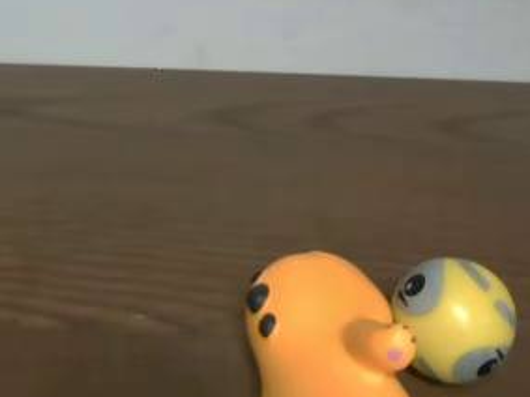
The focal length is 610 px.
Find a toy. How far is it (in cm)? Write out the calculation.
Location: (452, 298)
Endpoints: (432, 260), (481, 376)
Apparent size = √((481 - 432)² + (376 - 260)²) = 126 px
Real size ≈ 5.7 cm
Depth = focal length · real size / apparent size = 610 · 5.7 / 126 = 27.6 cm
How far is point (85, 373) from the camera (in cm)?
29.5
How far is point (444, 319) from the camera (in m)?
0.279
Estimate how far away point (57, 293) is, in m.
0.341
